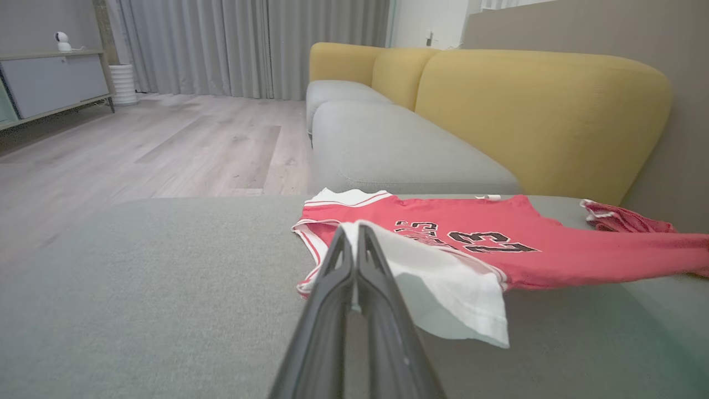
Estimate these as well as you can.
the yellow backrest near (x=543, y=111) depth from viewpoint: 0.756 m
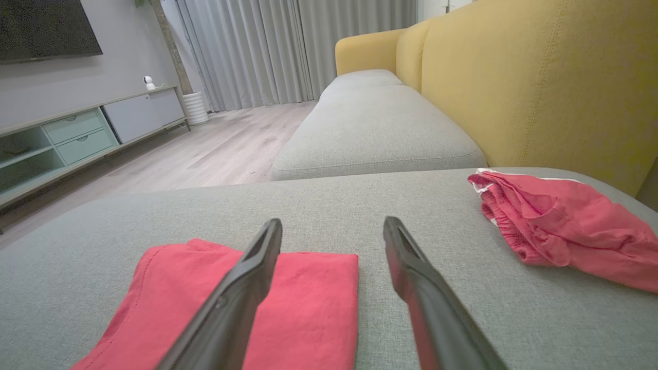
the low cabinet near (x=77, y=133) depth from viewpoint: 1.723 m
